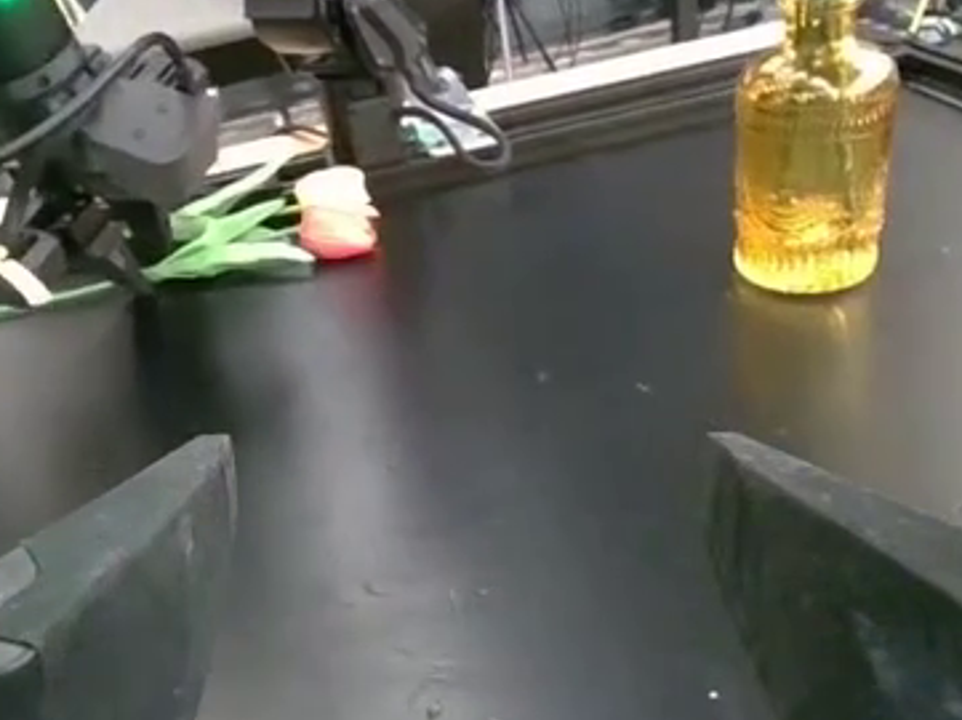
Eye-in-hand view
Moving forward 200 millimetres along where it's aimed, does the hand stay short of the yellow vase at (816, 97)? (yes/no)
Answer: yes
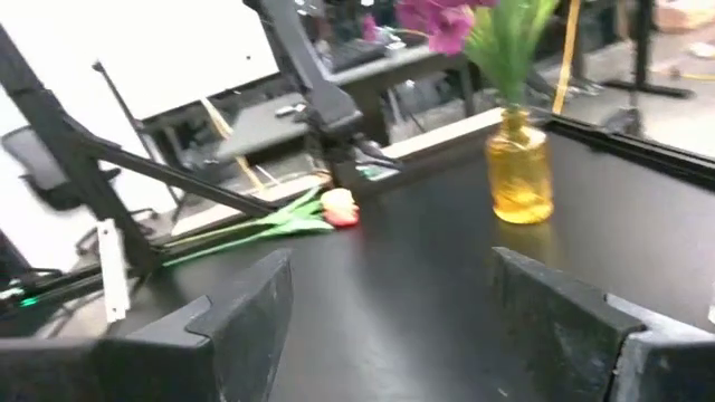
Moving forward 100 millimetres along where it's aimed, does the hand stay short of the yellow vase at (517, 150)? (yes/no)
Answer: yes
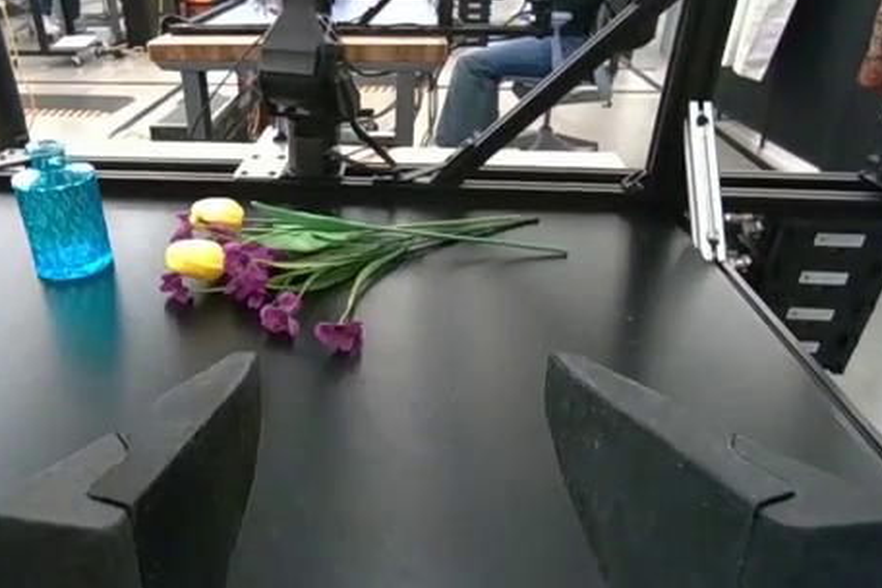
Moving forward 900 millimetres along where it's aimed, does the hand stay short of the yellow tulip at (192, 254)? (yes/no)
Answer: no
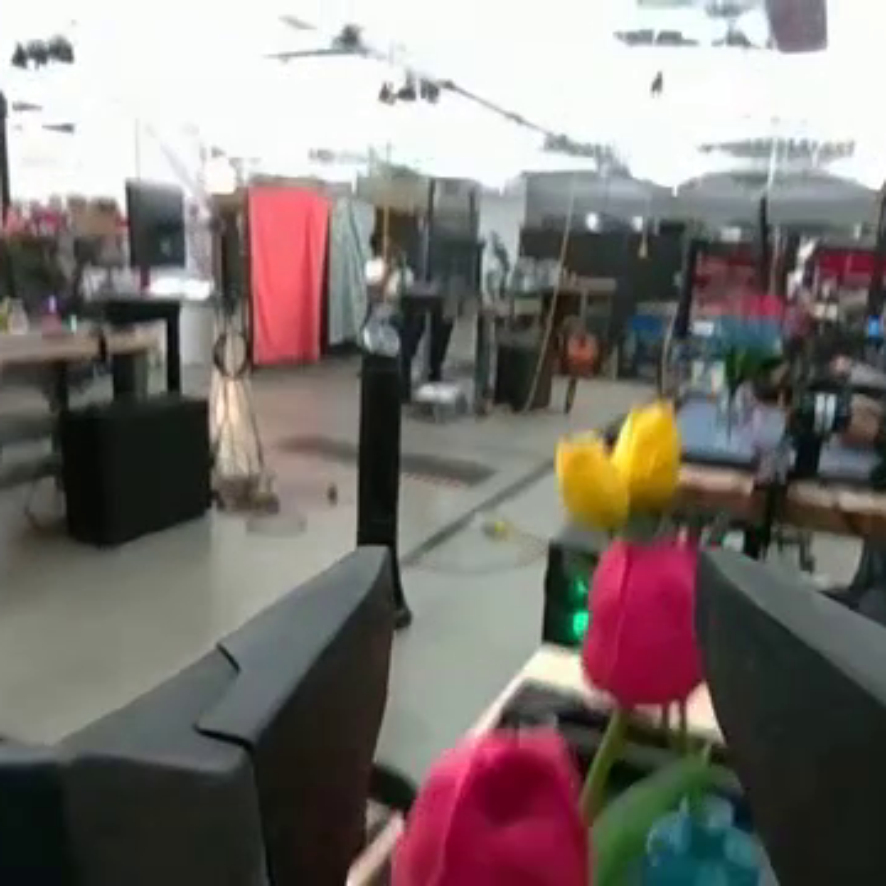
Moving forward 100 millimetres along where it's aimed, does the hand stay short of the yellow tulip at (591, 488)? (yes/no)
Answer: yes
